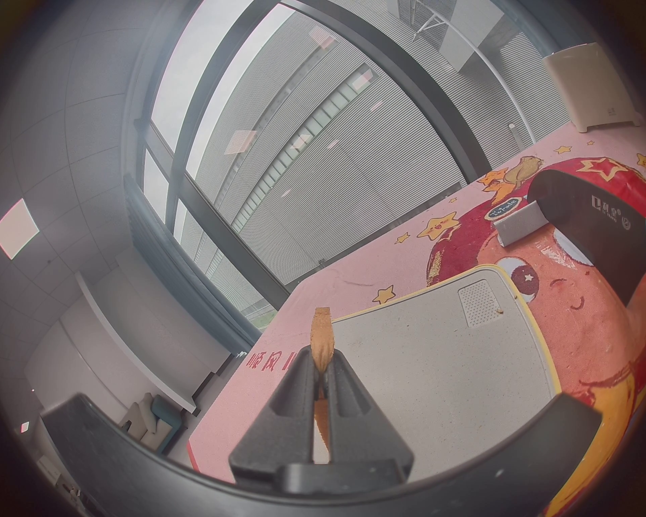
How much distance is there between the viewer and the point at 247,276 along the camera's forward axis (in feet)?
4.107

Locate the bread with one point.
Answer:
(322, 347)

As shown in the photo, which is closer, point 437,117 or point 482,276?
point 482,276

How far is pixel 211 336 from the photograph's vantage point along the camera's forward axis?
2.667 metres

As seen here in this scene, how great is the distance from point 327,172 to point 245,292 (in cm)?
143.4

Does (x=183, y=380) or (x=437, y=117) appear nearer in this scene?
(x=437, y=117)

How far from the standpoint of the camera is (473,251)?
166 millimetres

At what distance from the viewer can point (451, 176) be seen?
0.602m

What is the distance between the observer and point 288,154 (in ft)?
2.656

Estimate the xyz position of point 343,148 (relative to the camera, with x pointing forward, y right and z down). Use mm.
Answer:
(710, 91, -496)

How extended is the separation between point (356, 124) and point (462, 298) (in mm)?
787

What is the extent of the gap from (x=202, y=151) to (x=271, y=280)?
43.60 inches

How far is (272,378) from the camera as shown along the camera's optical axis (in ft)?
0.798

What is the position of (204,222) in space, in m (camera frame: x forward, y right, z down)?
(1.153, -0.892, -0.275)

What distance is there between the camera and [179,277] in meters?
1.535

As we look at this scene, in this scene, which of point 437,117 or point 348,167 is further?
point 348,167

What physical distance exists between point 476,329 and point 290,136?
0.964 meters

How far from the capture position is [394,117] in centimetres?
56.3
